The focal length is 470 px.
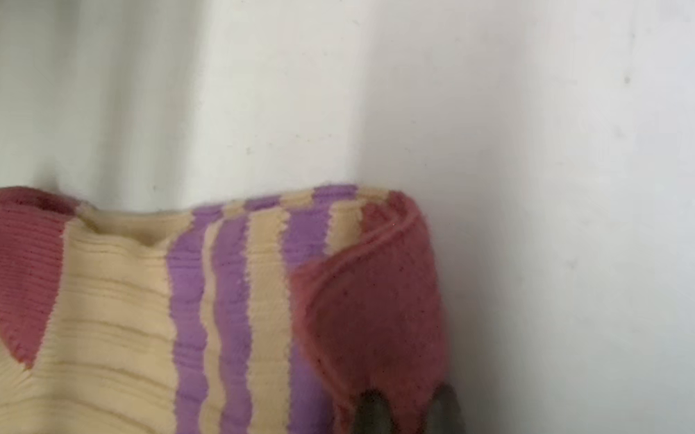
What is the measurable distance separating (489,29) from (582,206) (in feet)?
0.135

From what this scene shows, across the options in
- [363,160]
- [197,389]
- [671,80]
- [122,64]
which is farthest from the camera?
[122,64]

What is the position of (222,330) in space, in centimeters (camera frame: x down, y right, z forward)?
(2.7, -3.2, 13.6)

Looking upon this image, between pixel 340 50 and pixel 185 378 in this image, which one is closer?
pixel 340 50

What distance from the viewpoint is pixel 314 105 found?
122 mm

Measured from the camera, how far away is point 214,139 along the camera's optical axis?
0.463 feet

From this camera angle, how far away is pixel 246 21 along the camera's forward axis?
13.4 centimetres

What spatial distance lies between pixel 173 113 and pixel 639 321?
13.6 centimetres

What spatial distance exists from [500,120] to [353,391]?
59 mm

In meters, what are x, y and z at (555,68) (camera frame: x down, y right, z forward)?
(-0.029, 0.043, 0.089)

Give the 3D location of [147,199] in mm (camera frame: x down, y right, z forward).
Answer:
(-7, -61, 157)

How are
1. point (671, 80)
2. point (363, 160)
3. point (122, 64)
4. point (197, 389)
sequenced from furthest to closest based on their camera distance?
1. point (122, 64)
2. point (197, 389)
3. point (363, 160)
4. point (671, 80)

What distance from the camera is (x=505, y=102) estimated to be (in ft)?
0.312

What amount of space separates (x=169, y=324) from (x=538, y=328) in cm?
10.4

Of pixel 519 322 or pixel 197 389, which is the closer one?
pixel 519 322

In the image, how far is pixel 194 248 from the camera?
5.59 inches

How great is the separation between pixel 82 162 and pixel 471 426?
0.495 feet

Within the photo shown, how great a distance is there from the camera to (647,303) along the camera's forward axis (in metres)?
0.083

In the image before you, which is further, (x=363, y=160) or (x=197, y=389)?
(x=197, y=389)

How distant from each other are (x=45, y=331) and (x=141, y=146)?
64mm

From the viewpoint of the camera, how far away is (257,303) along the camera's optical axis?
129 millimetres

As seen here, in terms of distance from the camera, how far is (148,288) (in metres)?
0.151

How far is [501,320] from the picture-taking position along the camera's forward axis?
98 mm
